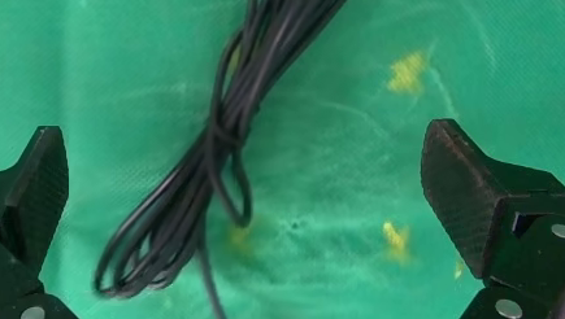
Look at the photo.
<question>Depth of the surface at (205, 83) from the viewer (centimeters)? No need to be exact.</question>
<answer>18 cm</answer>
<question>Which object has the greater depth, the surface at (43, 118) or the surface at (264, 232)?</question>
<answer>the surface at (264, 232)</answer>
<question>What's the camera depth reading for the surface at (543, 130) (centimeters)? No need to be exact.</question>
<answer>21 cm</answer>
